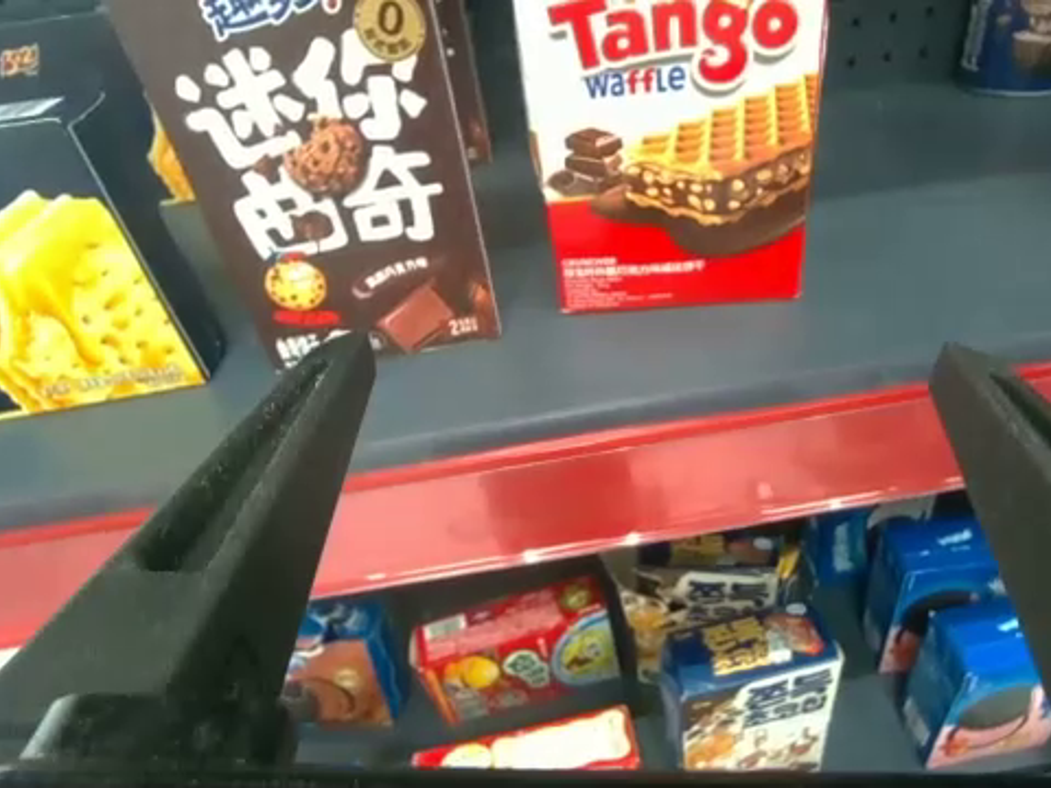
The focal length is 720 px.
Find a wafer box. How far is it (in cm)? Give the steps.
Pixel: (673, 143)
Edges: (535, 156), (813, 156)
Apparent size = 813 - 535 = 278 px
Physical size: about 9.8 cm
Depth = focal length * physical size / apparent size = 720 * 9.8 / 278 = 25.4 cm
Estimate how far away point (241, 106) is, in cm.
21.7
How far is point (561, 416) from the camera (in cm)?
24.9
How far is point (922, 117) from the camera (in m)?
0.432
